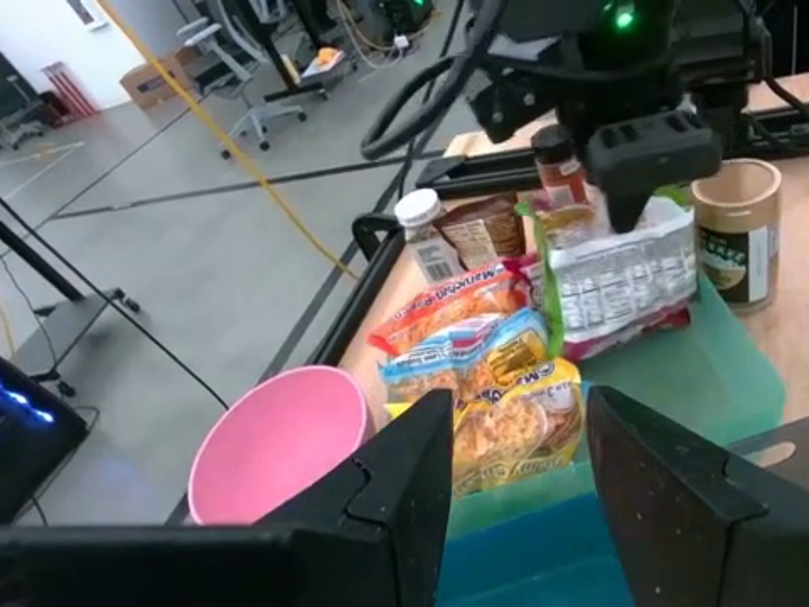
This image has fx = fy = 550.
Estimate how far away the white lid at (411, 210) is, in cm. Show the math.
Real span ≈ 4.4 cm
Edges: (397, 220), (436, 196)
Span in the image = √((436 - 397)² + (220 - 196)²) = 46 px
Depth = focal length × real span / span in the image = 550 × 4.4 / 46 = 52.6 cm
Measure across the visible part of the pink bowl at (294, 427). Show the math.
Real span ≈ 15.0 cm
Edges: (188, 499), (358, 386)
Span in the image = √((358 - 188)² + (499 - 386)²) = 204 px
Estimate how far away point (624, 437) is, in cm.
8.4
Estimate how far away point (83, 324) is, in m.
2.56
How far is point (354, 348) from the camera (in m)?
0.58
